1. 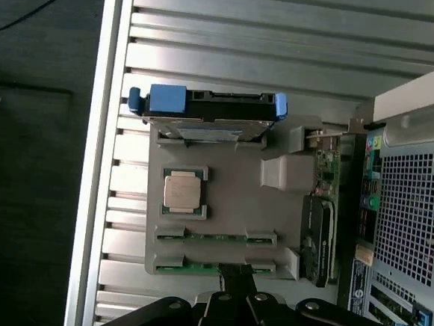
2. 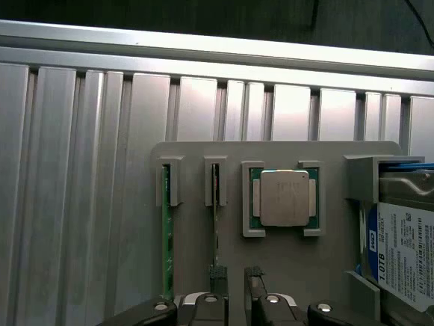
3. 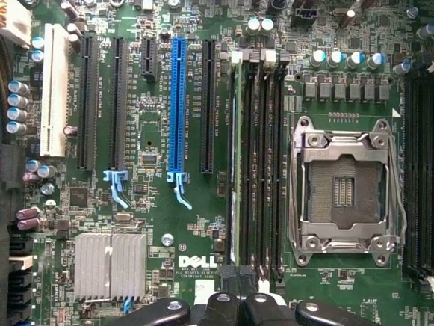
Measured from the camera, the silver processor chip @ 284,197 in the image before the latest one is 22 cm away.
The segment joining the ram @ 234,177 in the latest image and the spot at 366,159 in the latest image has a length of 9 cm.
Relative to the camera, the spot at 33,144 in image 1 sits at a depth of 121 cm.
